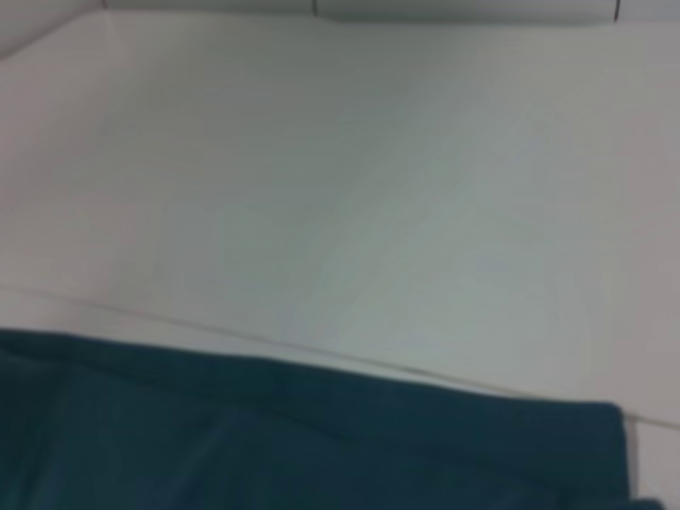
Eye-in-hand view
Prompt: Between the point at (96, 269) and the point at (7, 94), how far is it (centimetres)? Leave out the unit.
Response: 43.9

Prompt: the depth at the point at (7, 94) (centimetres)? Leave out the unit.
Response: 81.6

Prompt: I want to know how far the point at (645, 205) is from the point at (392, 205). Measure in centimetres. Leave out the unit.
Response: 19.5

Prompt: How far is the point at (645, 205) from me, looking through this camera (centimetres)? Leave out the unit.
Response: 50.0

